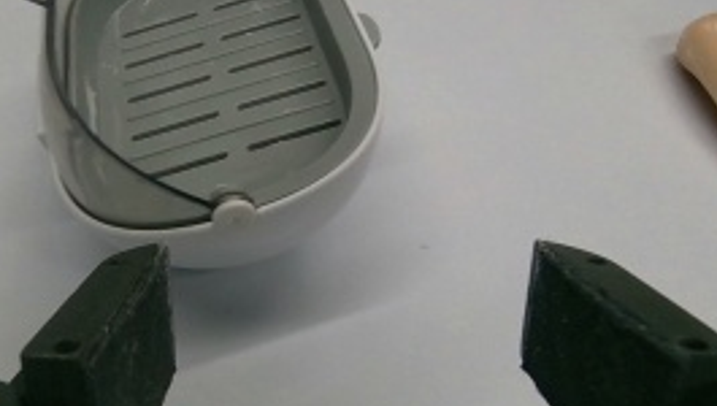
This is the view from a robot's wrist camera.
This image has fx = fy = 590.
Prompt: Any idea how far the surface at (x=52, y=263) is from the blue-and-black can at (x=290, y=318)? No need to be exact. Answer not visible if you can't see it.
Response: not visible

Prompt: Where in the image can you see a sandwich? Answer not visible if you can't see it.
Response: not visible

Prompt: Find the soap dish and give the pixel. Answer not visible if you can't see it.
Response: (x=209, y=87)

